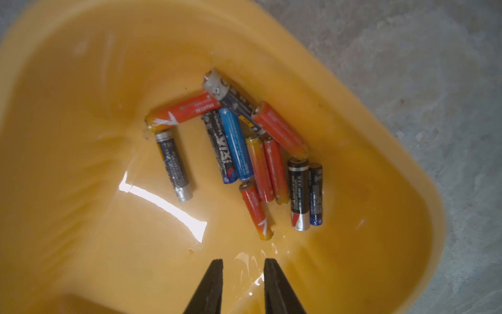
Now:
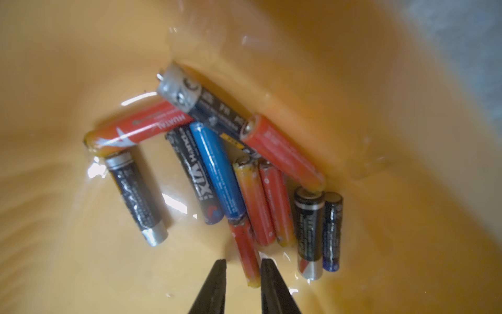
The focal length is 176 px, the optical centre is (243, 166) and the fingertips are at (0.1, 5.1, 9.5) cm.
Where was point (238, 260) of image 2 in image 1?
[247, 213]
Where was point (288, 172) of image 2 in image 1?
[283, 143]
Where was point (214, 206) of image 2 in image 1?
[232, 169]
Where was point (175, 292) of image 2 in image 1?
[195, 248]
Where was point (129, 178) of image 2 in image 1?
[170, 148]
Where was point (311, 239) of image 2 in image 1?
[300, 195]
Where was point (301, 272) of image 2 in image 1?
[293, 225]
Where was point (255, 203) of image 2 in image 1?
[260, 167]
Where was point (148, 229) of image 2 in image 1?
[179, 188]
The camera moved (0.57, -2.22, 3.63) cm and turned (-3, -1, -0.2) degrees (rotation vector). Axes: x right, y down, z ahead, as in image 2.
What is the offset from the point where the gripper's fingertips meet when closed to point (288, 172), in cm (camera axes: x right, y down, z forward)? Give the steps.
Same point in image 1: (283, 143)
Lens distortion: small
Corrected for the turn = (283, 143) rotated by (3, 1, 0.2) degrees = (287, 134)
Disparity in y = 134 − 172 = -38 px
Pixels from centre = 134 − 166 = -32 px
Depth = (focal length × move down − pixels from centre × move ahead) / disparity = (176 × (-2.22) − (-32) × 3.63) / (-38) = (-390.72 − (-116.16)) / (-38) = -274.56 / (-38) = 7.2 cm
Right of the camera = (x − centre x) × depth / focal length = (288 − 243) × 7.2 / 176 = 1.8 cm
Down from the camera = (y − centre y) × depth / focal length = (172 − 166) × 7.2 / 176 = 0.2 cm
Offset = (right, down, depth) − fingertips = (1.8, 0.2, 7.2) − (0.1, 5.1, 9.5) = (1.7, -4.9, -2.3) cm
If I closed now, would that point be between the fingertips? no
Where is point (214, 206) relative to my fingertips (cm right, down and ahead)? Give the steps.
Same point in image 1: (232, 169)
Lens distortion: small
Corrected for the turn = (232, 169) rotated by (3, 1, 0.2) degrees = (235, 160)
Disparity in y = 160 − 206 = -46 px
Pixels from centre = 160 − 166 = -6 px
Depth = (focal length × move down − pixels from centre × move ahead) / disparity = (176 × (-2.22) − (-6) × 3.63) / (-46) = (-390.72 − (-21.78)) / (-46) = -368.94 / (-46) = 8.0 cm
Right of the camera = (x − centre x) × depth / focal length = (214 − 243) × 8.0 / 176 = -1.3 cm
Down from the camera = (y − centre y) × depth / focal length = (206 − 166) × 8.0 / 176 = 1.8 cm
Offset = (right, down, depth) − fingertips = (-1.3, 1.8, 8.0) − (0.1, 5.1, 9.5) = (-1.4, -3.3, -1.5) cm
If I closed now, would that point be between the fingertips? no
